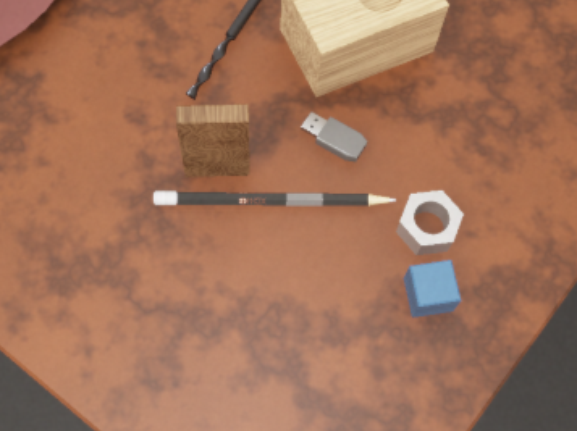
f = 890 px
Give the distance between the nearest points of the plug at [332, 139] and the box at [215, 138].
Roughly 3.7 cm.
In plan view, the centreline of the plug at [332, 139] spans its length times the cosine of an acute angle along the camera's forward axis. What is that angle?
Roughly 63 deg.
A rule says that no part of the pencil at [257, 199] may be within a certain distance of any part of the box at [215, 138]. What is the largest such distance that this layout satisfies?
Roughly 1.1 cm.
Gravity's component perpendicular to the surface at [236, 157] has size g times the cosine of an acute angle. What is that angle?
Roughly 90 deg.
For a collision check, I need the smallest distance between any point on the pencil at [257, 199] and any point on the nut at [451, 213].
Roughly 0.7 cm.
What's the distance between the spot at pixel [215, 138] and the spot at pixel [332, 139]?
Roughly 8.2 cm.
